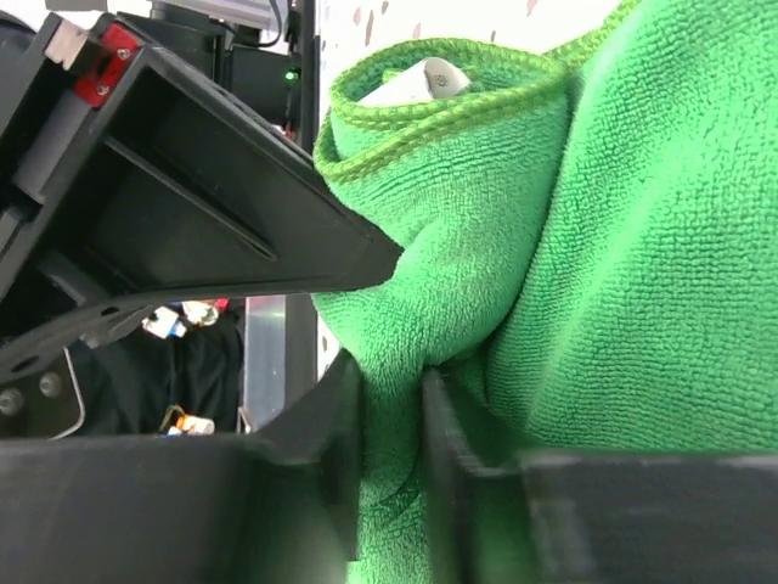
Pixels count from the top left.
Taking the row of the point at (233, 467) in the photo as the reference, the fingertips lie above it.
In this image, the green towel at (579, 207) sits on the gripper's right.
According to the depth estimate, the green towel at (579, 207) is 4 in from the camera.
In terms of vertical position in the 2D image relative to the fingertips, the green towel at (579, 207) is further up.
